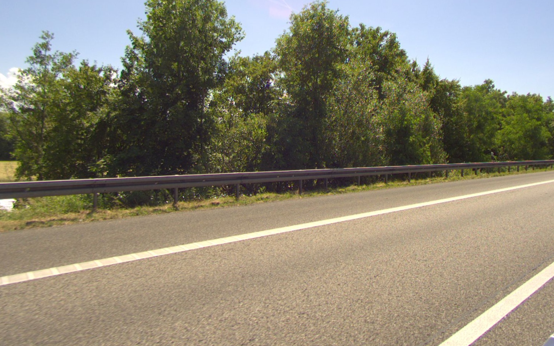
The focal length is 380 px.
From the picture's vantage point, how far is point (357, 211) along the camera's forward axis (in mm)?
9179

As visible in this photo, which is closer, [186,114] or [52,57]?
[186,114]

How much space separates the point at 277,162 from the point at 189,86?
4.38 meters

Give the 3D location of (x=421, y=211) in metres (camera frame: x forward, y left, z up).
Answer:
(9.12, -3.40, -0.87)

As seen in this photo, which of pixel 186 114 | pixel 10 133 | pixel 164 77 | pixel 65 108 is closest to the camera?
pixel 186 114

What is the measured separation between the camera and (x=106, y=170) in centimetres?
1303

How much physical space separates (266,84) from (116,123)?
12.5 metres

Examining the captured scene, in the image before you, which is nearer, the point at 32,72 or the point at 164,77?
the point at 164,77

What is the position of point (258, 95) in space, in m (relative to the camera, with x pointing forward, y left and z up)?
(23.38, 1.18, 4.72)

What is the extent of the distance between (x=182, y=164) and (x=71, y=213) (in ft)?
17.3

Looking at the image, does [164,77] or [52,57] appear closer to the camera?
[164,77]

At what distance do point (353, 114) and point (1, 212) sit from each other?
1462 cm

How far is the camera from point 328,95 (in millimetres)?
18529

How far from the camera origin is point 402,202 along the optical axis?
35.3ft

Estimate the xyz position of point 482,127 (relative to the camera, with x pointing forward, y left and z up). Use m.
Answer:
(32.41, -17.33, 3.75)

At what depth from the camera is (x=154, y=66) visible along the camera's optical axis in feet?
48.8

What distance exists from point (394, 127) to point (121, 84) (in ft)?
45.9

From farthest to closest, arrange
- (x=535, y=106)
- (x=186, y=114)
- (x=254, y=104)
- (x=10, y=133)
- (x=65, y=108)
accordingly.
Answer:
(x=535, y=106), (x=254, y=104), (x=65, y=108), (x=10, y=133), (x=186, y=114)

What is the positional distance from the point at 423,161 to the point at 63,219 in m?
18.2

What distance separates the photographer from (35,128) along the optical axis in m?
16.5

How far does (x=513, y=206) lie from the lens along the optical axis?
405 inches

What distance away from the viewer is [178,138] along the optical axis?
13.9 meters

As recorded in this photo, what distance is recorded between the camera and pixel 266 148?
48.3 ft
